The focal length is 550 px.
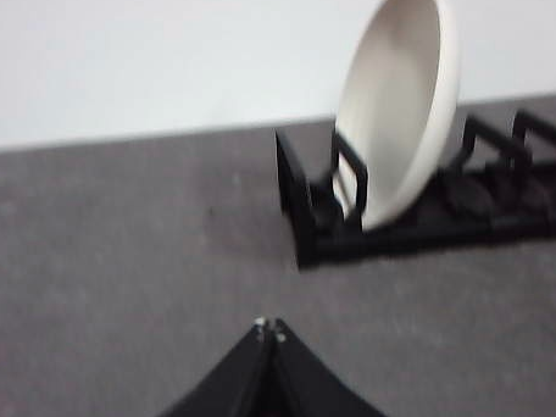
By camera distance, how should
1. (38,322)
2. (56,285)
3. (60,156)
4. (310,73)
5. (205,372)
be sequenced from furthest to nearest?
1. (310,73)
2. (60,156)
3. (56,285)
4. (38,322)
5. (205,372)

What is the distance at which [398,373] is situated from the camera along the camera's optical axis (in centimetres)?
32.8

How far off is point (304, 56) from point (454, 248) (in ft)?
1.324

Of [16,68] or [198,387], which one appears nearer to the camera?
[198,387]

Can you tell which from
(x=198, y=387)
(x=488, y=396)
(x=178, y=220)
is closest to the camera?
(x=198, y=387)

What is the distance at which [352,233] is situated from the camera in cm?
44.1

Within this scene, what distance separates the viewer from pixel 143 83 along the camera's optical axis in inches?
29.33

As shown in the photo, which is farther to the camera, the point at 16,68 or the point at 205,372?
the point at 16,68

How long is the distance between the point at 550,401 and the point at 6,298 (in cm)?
37.6

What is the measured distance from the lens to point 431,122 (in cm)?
37.2

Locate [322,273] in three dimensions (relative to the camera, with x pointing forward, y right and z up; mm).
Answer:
(429, 35, -51)

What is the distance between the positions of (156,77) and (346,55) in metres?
0.258

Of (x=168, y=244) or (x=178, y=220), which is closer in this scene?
(x=168, y=244)

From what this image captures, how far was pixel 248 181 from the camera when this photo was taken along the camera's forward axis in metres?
0.598

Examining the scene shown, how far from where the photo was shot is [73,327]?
381 millimetres

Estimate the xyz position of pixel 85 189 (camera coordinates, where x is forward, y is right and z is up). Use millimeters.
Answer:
(604, -210, 21)

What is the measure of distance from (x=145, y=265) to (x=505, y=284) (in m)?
0.277

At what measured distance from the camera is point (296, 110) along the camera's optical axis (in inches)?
30.96

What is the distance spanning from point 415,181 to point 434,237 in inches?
2.91

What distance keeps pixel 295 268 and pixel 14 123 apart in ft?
1.669

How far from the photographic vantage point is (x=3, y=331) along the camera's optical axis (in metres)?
0.383

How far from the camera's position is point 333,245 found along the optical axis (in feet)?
1.417

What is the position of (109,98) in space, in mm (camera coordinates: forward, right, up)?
(747, -227, 148)
